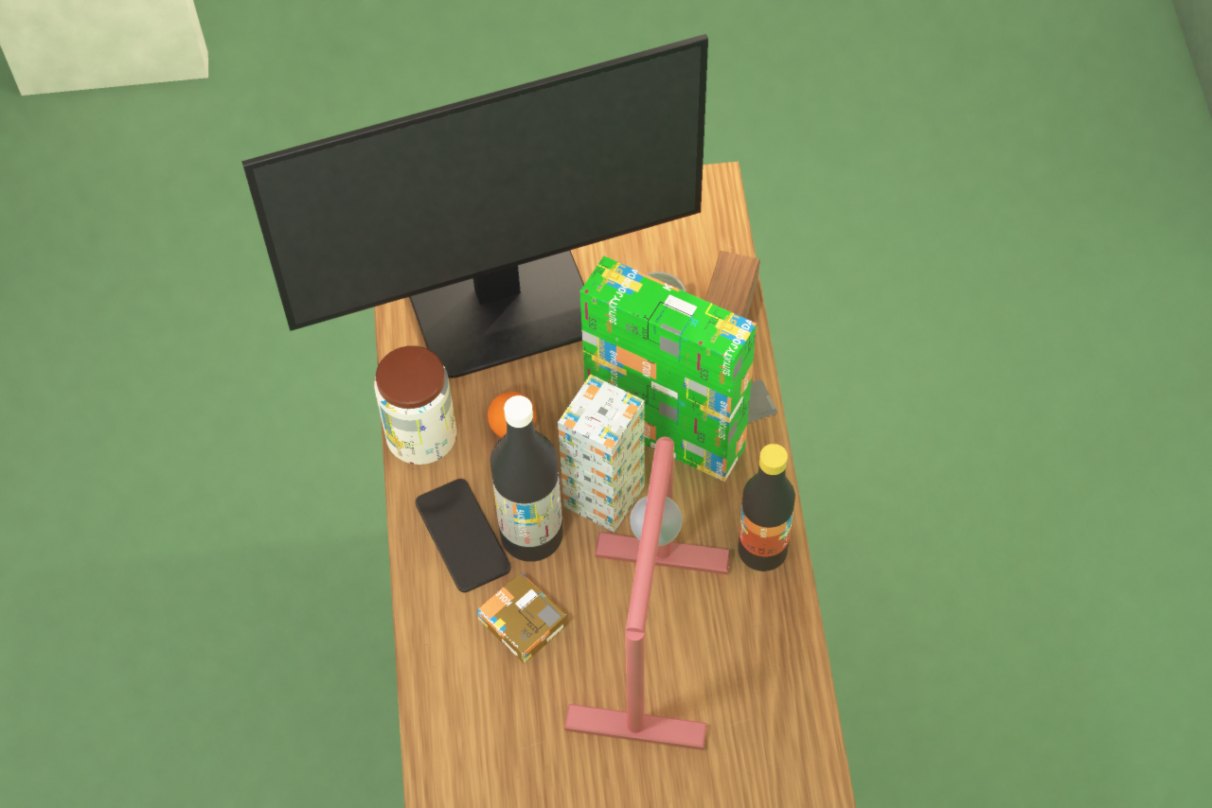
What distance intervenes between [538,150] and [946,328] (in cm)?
124.0

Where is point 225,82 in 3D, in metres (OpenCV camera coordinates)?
(-0.700, -0.592, 3.651)

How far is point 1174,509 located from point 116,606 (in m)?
1.686

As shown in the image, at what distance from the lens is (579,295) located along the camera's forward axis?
8.415ft

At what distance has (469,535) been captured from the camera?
2393mm

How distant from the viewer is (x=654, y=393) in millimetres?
2342

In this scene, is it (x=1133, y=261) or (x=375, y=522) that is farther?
(x=1133, y=261)

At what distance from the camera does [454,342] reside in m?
2.532

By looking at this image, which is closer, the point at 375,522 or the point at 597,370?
the point at 597,370

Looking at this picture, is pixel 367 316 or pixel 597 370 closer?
pixel 597 370

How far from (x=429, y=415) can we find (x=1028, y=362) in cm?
133.1

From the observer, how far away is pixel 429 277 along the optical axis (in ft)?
8.050

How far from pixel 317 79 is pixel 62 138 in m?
0.473

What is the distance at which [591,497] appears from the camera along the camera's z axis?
2354mm

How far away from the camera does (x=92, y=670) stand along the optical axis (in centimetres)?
306.1

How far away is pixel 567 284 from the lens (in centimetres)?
257.4

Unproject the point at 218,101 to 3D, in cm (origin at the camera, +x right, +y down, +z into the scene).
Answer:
(-71.0, -55.4, 362.9)
